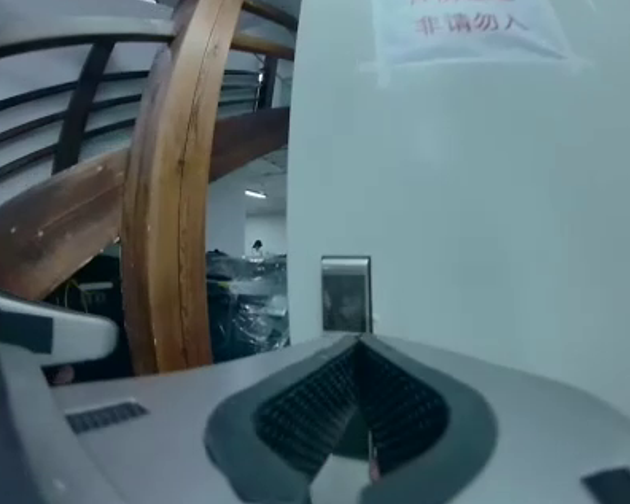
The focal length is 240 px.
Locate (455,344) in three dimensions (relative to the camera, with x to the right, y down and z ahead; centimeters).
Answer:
(16.8, 12.0, 26.1)

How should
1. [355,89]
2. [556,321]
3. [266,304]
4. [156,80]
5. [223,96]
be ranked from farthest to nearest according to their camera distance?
[223,96] → [266,304] → [156,80] → [355,89] → [556,321]

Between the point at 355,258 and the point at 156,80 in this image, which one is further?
the point at 156,80

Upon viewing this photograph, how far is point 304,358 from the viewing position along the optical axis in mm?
94

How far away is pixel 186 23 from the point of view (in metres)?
0.426

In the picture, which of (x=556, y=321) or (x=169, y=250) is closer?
(x=556, y=321)

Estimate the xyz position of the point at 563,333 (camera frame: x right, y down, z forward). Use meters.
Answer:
(0.296, 0.116, 0.199)

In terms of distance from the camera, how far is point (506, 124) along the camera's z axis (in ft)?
0.703

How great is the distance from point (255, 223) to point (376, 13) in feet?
10.785

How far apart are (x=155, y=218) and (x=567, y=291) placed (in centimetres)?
68.1

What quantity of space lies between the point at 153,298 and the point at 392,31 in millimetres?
645

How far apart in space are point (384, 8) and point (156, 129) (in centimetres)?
50.5

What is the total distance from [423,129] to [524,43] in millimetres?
218

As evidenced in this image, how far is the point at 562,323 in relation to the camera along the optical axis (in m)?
0.200

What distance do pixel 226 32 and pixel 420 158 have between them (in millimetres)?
692

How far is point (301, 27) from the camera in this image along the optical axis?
1.099 feet

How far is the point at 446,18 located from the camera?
0.227m

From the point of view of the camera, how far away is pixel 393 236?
0.946 ft

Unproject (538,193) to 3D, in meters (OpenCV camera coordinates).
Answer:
(0.264, -0.063, 0.206)

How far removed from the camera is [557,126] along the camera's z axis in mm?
183

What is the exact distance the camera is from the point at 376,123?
289mm

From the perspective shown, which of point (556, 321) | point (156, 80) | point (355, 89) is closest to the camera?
point (556, 321)
